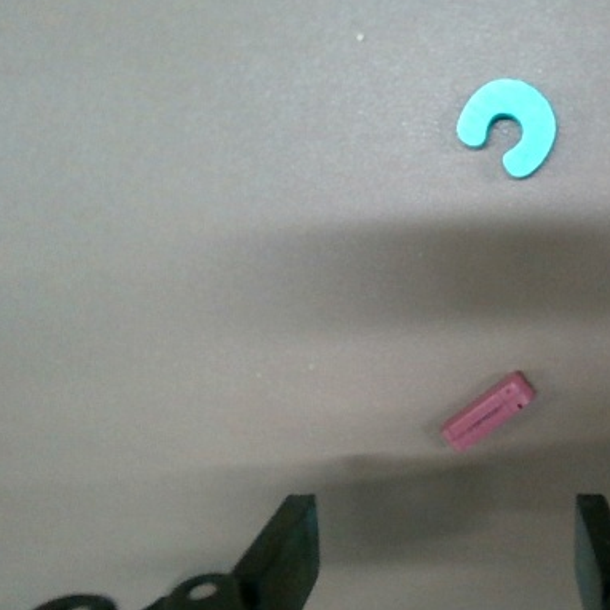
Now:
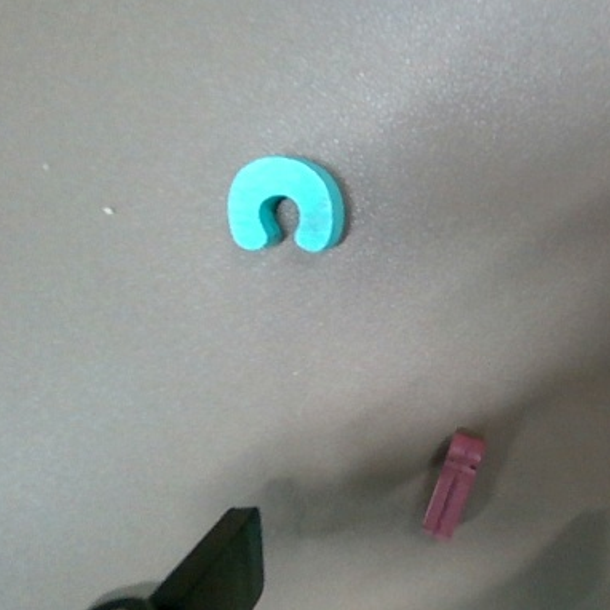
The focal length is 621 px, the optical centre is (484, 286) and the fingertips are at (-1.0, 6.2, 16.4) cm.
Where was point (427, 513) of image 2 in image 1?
[456, 423]
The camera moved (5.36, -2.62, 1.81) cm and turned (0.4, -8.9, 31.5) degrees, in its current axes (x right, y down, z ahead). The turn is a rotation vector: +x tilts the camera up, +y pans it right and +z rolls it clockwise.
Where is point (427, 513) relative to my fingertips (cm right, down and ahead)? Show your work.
In image 1: (456, 423)
Lens distortion: small
Corrected for the turn = (456, 423) rotated by (-0.4, 8.9, -31.5) degrees = (626, 398)
Shift in x = 626 - 427 = 199 px
Pixels from centre = 626 - 484 = 142 px
Depth = (focal length * move right - pixels from centre * move ahead) / shift = (621 * 5.36 - 142 * 1.81) / 199 = (3328.56 - 257.02) / 199 = 3071.54 / 199 = 15.4 cm
Right of the camera = (x - centre x) * depth / focal length = (427 - 484) * 15.4 / 621 = -1.4 cm
Down from the camera = (y - centre y) * depth / focal length = (513 - 286) * 15.4 / 621 = 5.6 cm
Offset = (right, down, depth) - fingertips = (-1.4, 5.6, 15.4) - (-1.0, 6.2, 16.4) = (-0.4, -0.6, -1.0) cm
Between the fingers? yes
